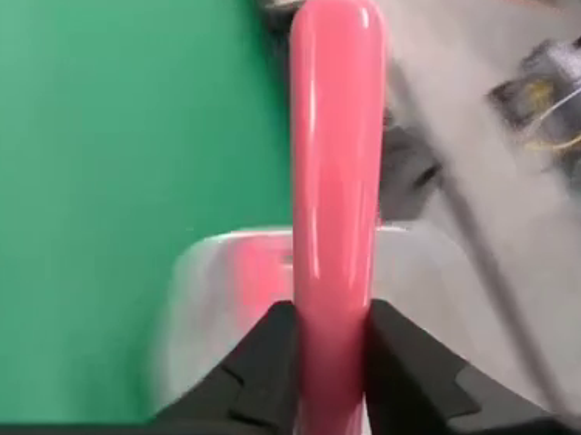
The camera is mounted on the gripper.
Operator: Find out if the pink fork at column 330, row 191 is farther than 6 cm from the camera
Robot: Yes
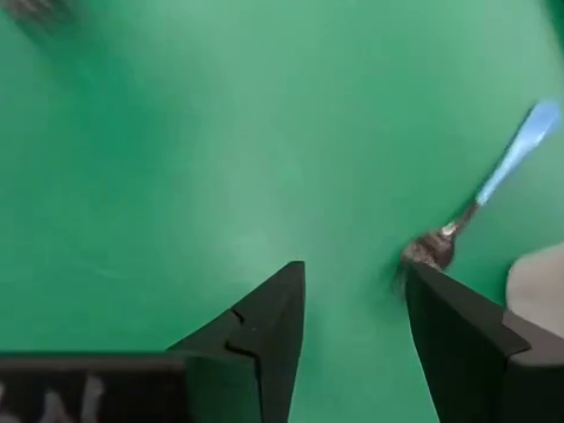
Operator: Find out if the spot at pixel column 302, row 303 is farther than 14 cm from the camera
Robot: No
